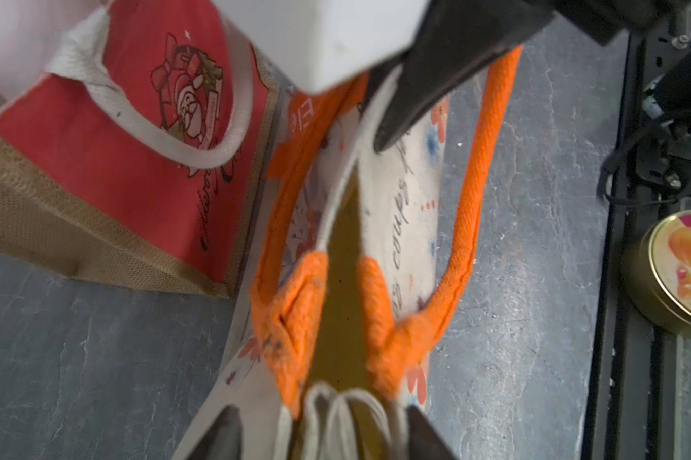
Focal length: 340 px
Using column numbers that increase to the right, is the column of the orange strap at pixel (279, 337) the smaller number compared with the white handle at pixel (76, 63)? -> No.
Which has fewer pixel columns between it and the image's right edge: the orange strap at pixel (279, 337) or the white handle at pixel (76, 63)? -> The orange strap.
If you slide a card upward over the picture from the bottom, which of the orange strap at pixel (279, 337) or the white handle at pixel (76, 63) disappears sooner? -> The orange strap.
